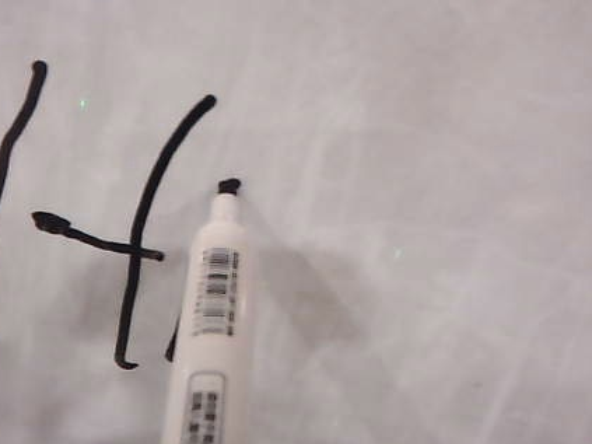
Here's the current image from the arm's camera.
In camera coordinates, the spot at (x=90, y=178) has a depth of 16 cm.
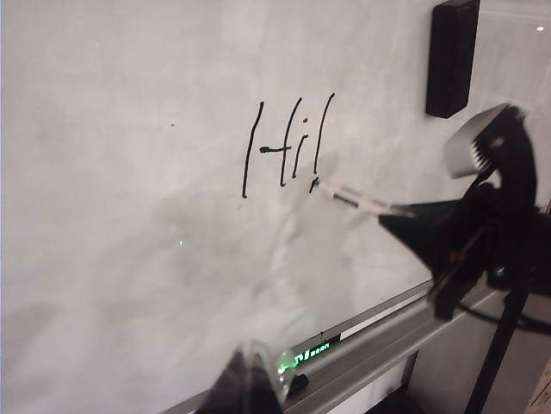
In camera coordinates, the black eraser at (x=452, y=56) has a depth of 42 cm.
